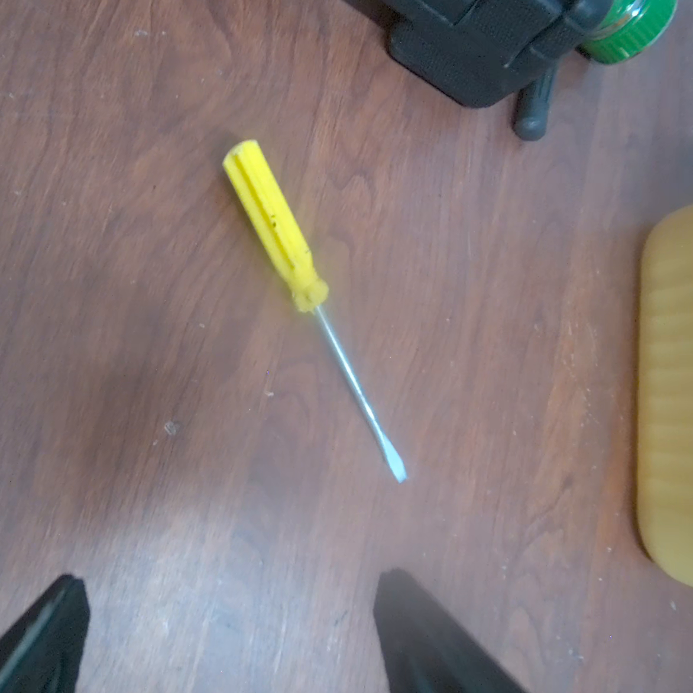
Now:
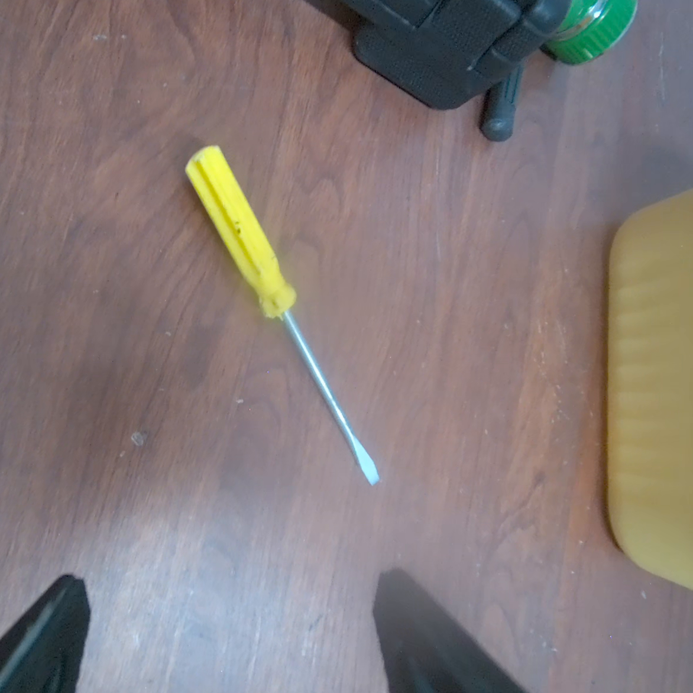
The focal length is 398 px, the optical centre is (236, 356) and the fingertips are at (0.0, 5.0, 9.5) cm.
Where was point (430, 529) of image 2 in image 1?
[456, 529]
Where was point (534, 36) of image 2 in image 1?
[575, 33]
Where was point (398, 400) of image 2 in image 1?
[427, 398]
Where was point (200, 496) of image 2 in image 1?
[229, 487]
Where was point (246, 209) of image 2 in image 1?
[282, 203]
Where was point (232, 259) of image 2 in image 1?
[266, 252]
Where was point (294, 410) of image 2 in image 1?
[323, 405]
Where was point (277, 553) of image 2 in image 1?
[304, 547]
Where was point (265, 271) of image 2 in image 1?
[299, 265]
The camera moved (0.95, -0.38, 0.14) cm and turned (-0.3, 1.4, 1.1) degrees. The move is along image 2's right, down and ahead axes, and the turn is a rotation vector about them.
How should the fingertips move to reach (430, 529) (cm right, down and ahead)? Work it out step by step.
Match in image 1: (456, 529)
Lens distortion: small
Corrected for the turn = (456, 529) rotated by (0.3, -1.4, -1.1) degrees = (446, 520)
Disparity in x = 446 - 430 = 16 px
Pixels from centre = 446 - 236 = 210 px
Depth = (focal length · move right - pixels from centre · move ahead) / disparity = (398 · 0.95 - 210 · 0.14) / 16 = (378.1 - 29.4) / 16 = 348.7 / 16 = 21.8 cm
Right of the camera ≈ 10.6 cm
Down from the camera ≈ 8.9 cm
From the fingertips = (right, down, depth) - fingertips = (10.6, 8.9, 21.8) - (0.0, 5.0, 9.5) = (10.6, 3.9, 12.3) cm
Between the fingers? no
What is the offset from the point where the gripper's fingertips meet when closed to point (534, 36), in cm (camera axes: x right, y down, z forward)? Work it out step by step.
Match in image 1: (575, 33)
Lens distortion: small
Corrected for the turn = (575, 33) rotated by (0.3, -1.4, -1.1) degrees = (554, 30)
Disparity in x = 554 - 534 = 20 px
Pixels from centre = 554 - 236 = 318 px
Depth = (focal length · move right - pixels from centre · move ahead) / disparity = (398 · 0.95 - 318 · 0.14) / 20 = (378.1 - 44.52) / 20 = 333.58 / 20 = 16.7 cm
Right of the camera ≈ 12.6 cm
Down from the camera ≈ -12.6 cm
From the fingertips = (right, down, depth) - fingertips = (12.6, -12.6, 16.7) - (0.0, 5.0, 9.5) = (12.6, -17.6, 7.2) cm
Between the fingers? no
